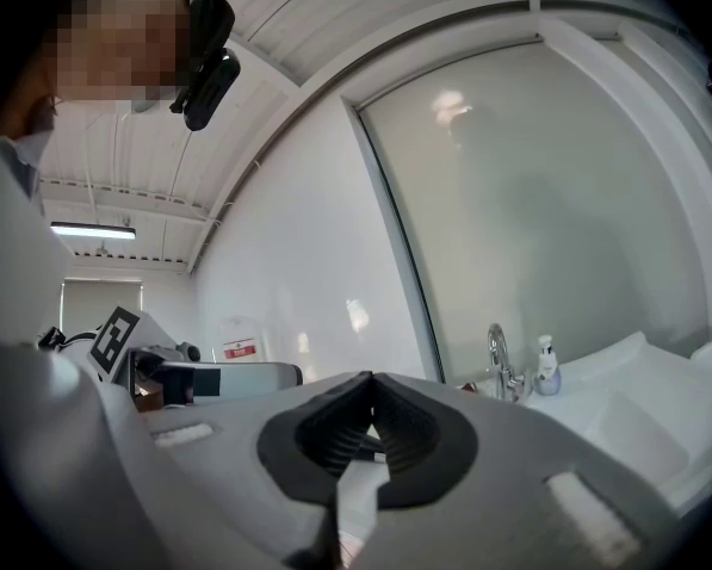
please estimate depth for the spot at pixel (309, 179)
Measure in cm.
=> 108.6
Does the camera see the spot at pixel (353, 358) from a shorter distance than the spot at pixel (400, 327)? True or false?
=> false
How far from the spot at pixel (353, 358) is the spot at pixel (255, 311)? Measure in cm.
=> 104.6
Tell me which of the spot at pixel (255, 311) and the spot at pixel (358, 123) sits nearer to the lens.
=> spot at pixel (358, 123)
How far does the spot at pixel (358, 123) sit from the spot at pixel (236, 205)? Measure in cm.
=> 177.2
